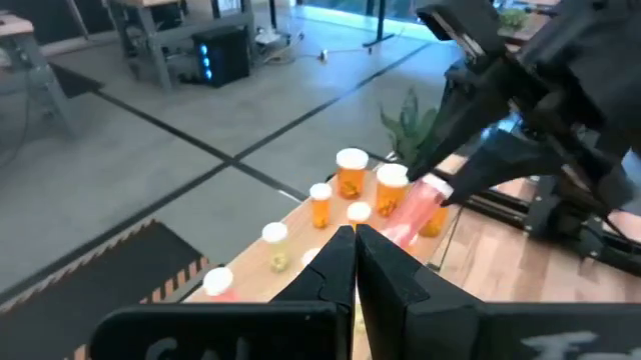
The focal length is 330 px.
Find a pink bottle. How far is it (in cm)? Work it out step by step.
Location: (431, 191)
Edge pixels: (405, 200), (428, 219)
Size in the image = √((428 - 405)² + (219 - 200)²) = 30 px
Physical size ≈ 2.1 cm
Depth = focal length × physical size / size in the image = 330 × 2.1 / 30 = 23.1 cm
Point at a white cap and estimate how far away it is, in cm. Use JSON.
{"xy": [218, 278], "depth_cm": 31.1}
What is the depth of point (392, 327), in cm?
6.6
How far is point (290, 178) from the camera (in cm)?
218.3
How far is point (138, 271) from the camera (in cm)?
158.4
